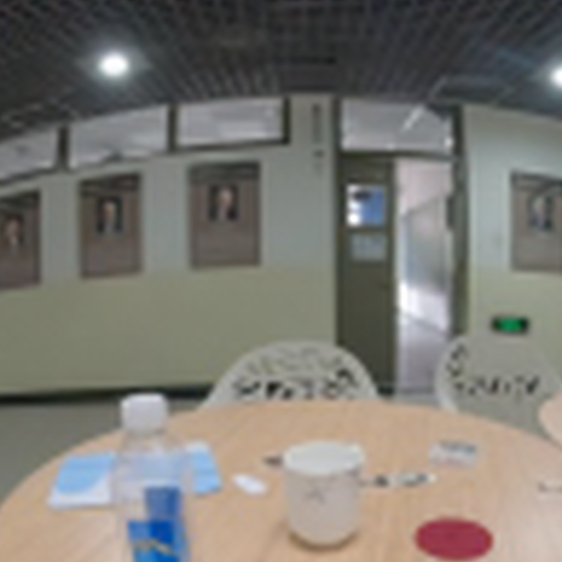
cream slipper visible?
no
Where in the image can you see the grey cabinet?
I'd need a view that shows the grey cabinet, and this one doesn't.
At which pixel can you see the red coaster, and how far away, in feet?
(454, 535), 1.6 feet
